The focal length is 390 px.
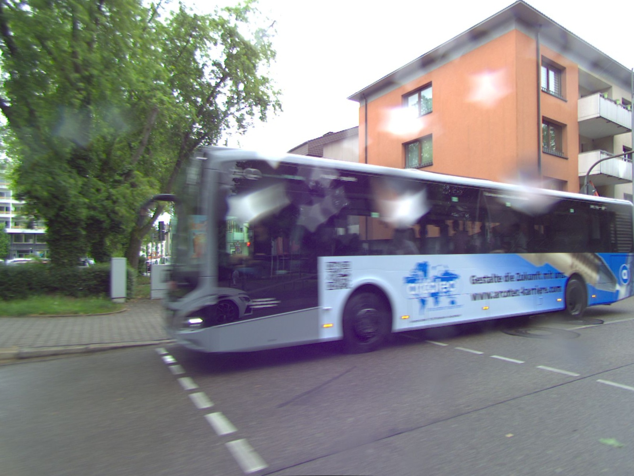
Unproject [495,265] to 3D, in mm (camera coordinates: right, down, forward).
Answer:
(3547, 521, 7585)

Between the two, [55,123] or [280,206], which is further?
[55,123]

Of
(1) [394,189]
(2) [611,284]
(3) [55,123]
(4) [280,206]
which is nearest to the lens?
(1) [394,189]

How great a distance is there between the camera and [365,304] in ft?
19.6

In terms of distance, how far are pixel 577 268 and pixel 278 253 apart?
7.48 meters

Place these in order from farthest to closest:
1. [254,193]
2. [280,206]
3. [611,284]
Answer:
[611,284]
[280,206]
[254,193]

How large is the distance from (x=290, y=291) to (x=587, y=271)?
7962 millimetres

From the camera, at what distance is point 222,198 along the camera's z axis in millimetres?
5864

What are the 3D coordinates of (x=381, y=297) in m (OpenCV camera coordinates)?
(1.05, 0.93, 6.31)

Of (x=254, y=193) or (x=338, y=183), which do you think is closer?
(x=254, y=193)

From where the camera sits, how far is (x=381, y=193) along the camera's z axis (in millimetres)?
6609

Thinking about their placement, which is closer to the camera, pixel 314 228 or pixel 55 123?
pixel 314 228

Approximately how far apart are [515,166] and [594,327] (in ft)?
35.5

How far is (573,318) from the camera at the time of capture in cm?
872

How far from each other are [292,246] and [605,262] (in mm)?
8735

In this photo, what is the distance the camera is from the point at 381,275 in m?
6.25

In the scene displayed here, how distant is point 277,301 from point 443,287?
322 centimetres

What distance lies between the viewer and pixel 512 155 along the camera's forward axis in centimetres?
1681

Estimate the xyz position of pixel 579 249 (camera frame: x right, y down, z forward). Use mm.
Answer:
(6318, 274, 9162)

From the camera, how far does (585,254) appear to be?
9.29 m

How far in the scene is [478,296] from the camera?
24.0ft

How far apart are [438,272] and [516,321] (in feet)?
8.89

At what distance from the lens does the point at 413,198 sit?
6784 millimetres
